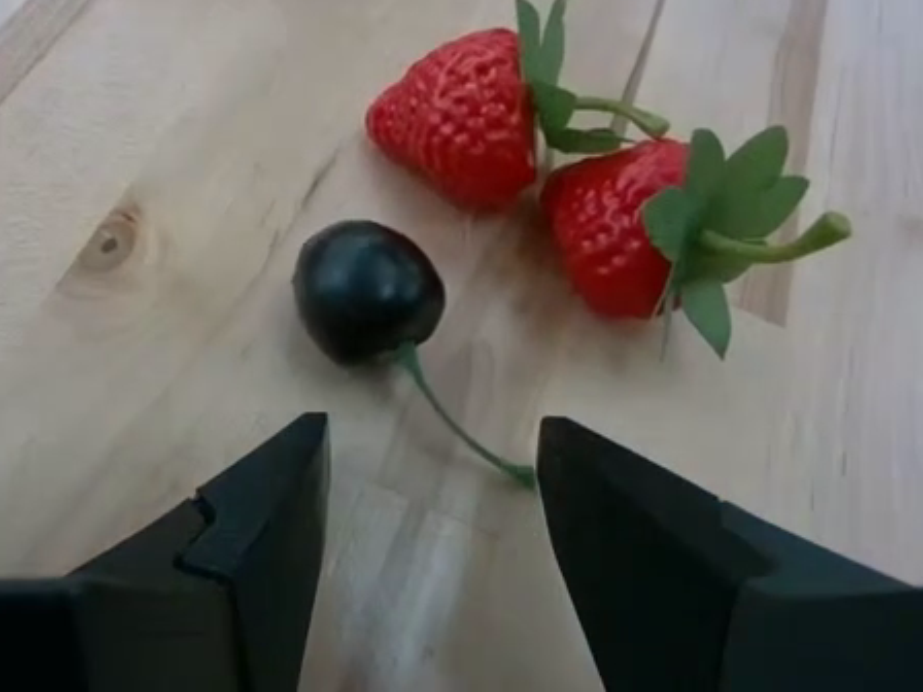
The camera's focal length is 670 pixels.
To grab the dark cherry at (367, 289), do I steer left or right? left
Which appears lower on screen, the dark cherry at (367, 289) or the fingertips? the fingertips
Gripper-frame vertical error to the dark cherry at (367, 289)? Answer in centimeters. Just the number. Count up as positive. 2.2
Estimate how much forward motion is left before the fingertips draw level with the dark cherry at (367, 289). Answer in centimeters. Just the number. 1.6
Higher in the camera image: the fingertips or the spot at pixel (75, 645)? the fingertips
